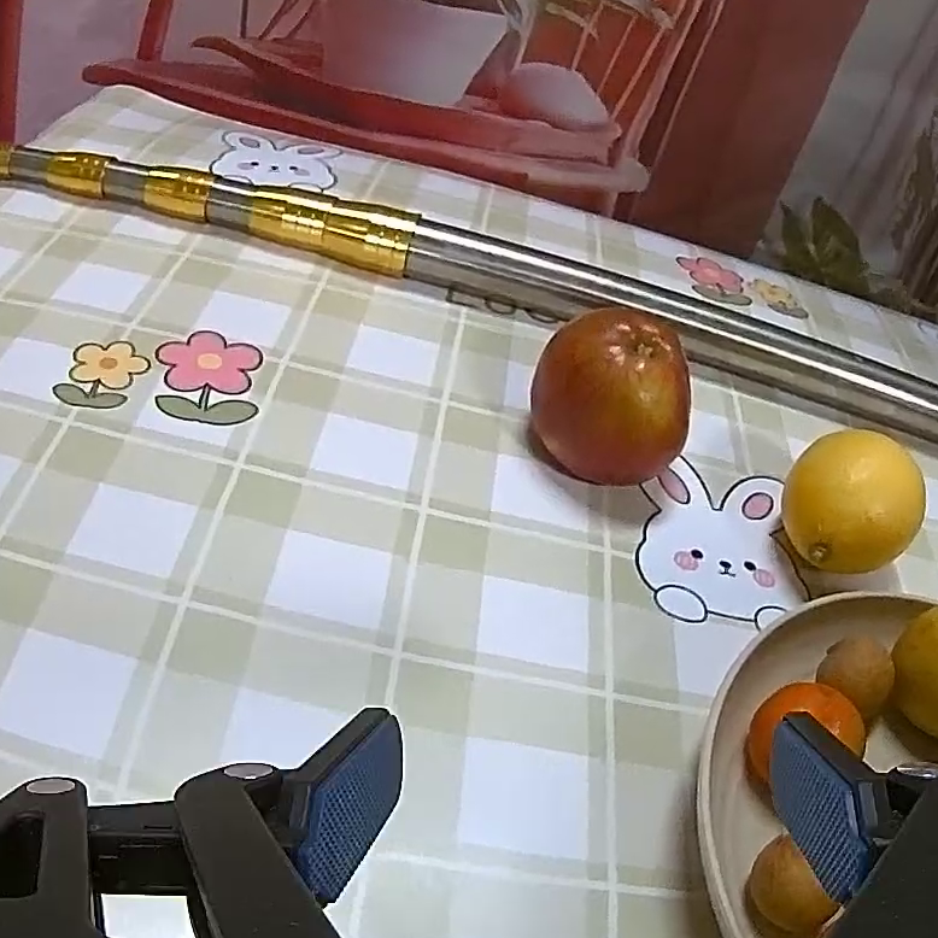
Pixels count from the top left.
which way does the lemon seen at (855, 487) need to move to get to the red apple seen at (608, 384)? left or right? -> Left
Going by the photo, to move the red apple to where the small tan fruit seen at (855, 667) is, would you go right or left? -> Right
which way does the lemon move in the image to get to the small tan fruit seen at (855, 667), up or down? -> Down
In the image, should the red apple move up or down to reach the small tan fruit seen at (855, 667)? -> Down
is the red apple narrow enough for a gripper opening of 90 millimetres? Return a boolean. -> True
